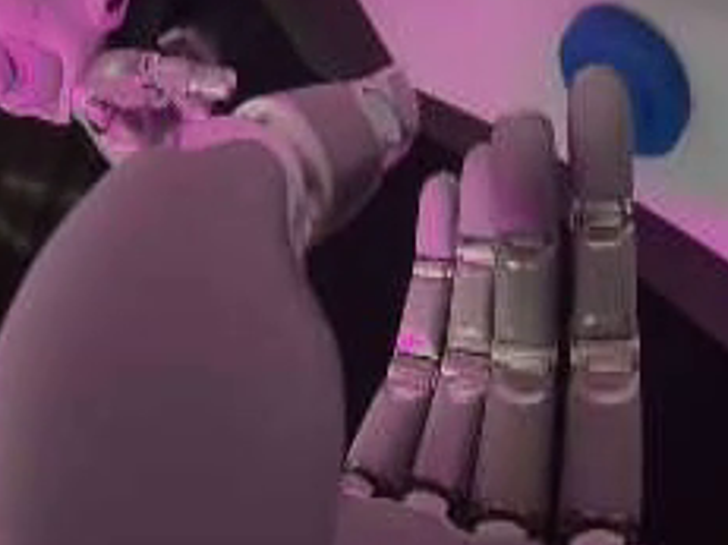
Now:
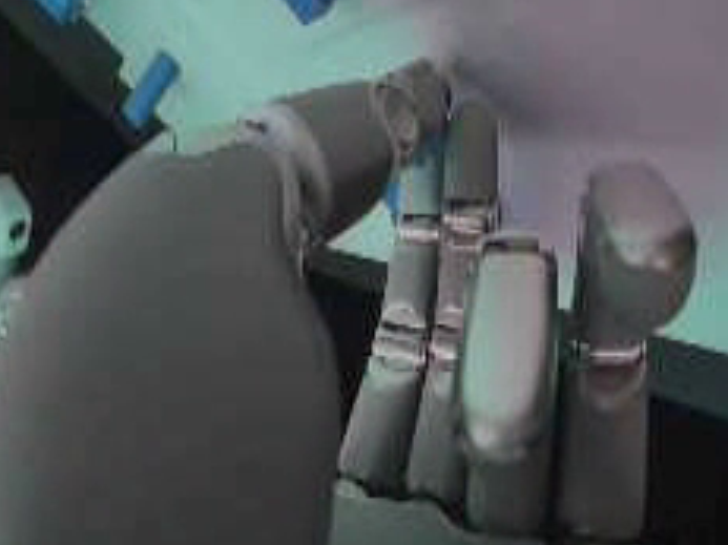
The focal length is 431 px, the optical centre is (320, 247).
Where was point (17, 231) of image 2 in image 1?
[114, 2]
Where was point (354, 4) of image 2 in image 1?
out of view
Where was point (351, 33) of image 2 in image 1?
out of view
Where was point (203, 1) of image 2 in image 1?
out of view
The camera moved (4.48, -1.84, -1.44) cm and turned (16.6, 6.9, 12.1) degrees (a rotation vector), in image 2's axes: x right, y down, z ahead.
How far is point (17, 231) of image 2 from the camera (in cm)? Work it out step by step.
Match in image 1: (114, 2)
Lens distortion: too large to triangulate
Depth ≈ 34.1 cm
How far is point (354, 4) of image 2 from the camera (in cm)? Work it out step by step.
Match in image 1: out of view, so can't triangulate
Depth ≈ 12.4 cm
